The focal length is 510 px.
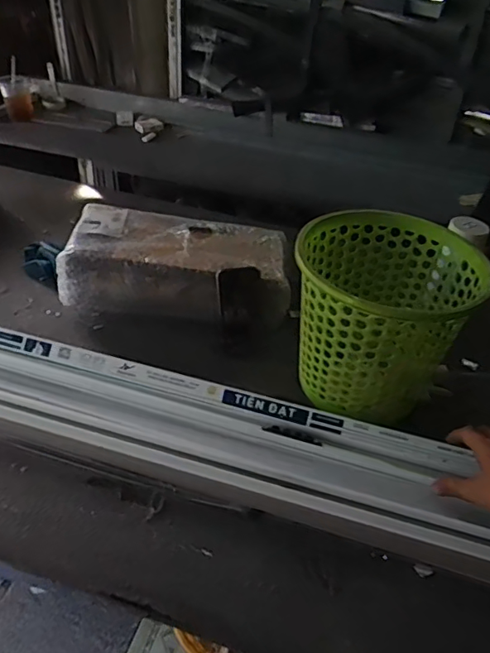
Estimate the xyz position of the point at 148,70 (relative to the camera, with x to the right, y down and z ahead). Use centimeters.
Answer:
(-41.7, -110.6, 220.0)

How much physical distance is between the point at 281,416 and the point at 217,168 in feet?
5.250

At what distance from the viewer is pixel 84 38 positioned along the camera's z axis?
2.238m

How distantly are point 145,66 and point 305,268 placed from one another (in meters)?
1.950

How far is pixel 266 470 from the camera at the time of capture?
0.662 meters

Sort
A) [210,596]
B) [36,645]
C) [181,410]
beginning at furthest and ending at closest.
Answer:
[36,645] → [181,410] → [210,596]

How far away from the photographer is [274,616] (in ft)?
1.876

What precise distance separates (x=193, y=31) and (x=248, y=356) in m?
1.732

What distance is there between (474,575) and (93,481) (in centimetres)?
47.8

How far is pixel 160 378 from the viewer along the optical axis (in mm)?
751

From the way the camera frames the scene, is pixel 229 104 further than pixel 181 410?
Yes

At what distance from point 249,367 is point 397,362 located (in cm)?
29.0

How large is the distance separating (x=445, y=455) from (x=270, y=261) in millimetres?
429

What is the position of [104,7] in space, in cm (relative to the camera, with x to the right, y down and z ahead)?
(-58.9, -133.9, 213.4)

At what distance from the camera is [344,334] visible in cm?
64.0

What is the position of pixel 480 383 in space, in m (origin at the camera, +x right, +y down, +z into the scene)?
(0.382, 0.092, 0.829)

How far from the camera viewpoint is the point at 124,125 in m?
2.124

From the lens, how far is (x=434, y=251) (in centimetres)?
76.0

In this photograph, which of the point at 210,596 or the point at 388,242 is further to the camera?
the point at 388,242

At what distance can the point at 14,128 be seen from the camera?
6.833 feet

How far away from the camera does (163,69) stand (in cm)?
218.8

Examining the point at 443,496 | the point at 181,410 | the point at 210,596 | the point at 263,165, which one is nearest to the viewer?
the point at 210,596

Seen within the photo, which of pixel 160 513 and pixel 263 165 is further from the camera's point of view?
pixel 263 165
